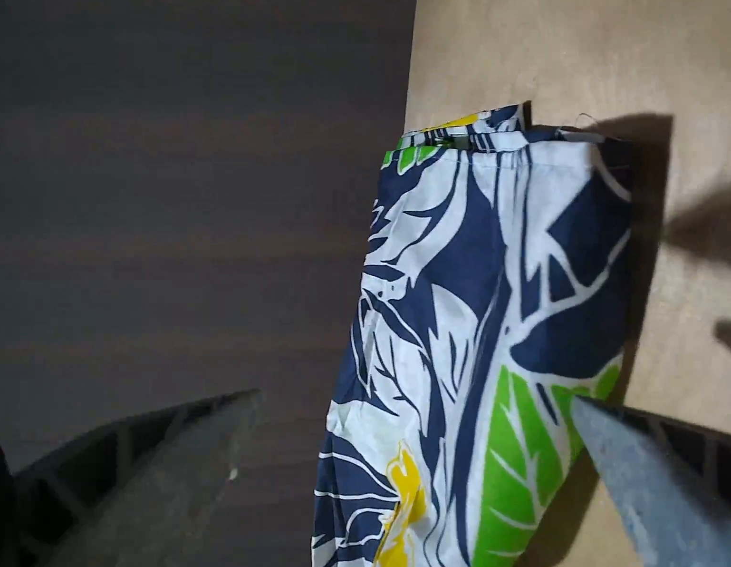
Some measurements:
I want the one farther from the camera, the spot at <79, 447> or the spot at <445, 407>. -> the spot at <445, 407>
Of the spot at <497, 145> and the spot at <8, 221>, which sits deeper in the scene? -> the spot at <8, 221>
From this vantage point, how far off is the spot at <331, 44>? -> 0.786 m
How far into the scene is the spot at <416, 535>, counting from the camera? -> 0.235 m
